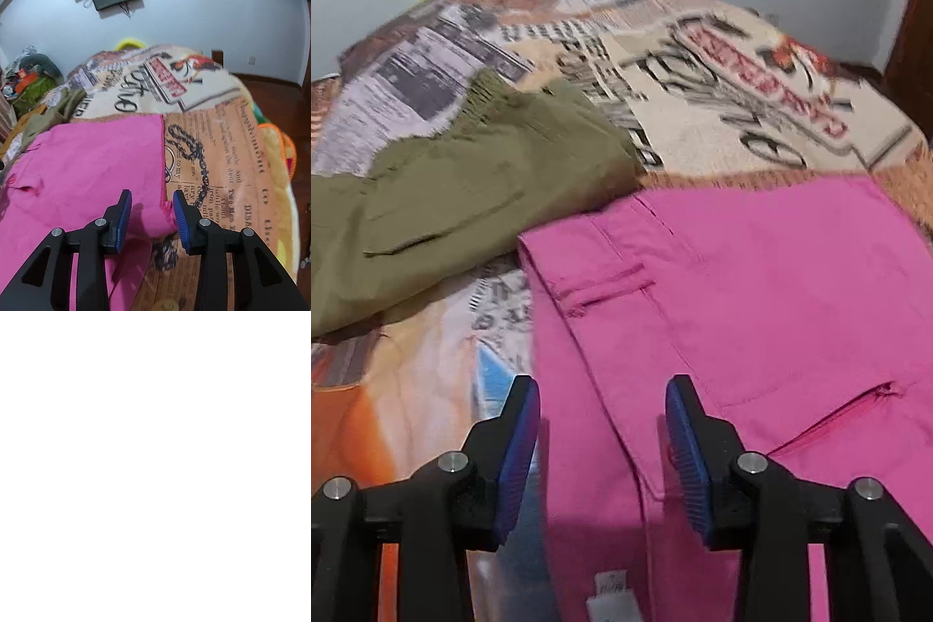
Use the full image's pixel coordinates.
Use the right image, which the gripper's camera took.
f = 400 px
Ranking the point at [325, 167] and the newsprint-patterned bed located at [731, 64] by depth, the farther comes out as the newsprint-patterned bed located at [731, 64].
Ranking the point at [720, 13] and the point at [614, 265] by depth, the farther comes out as the point at [720, 13].
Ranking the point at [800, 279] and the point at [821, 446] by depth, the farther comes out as the point at [800, 279].
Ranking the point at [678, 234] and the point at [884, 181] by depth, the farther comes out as the point at [884, 181].
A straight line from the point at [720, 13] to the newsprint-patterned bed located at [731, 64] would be 0.125m long.
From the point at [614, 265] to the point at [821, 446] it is 0.131m.
